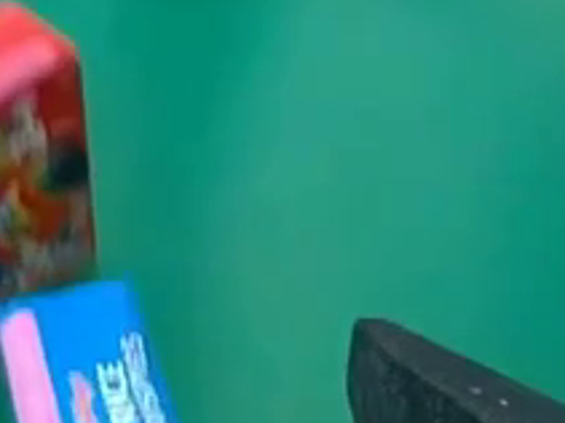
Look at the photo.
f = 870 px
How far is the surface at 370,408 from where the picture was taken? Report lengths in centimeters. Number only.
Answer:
10.3
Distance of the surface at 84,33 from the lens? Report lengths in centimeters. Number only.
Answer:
47.8
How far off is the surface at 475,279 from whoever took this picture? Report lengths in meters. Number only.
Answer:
0.407
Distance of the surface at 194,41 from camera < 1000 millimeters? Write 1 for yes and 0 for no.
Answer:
1
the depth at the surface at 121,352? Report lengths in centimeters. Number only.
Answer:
21.9
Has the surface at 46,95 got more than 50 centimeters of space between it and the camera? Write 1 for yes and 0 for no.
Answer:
0
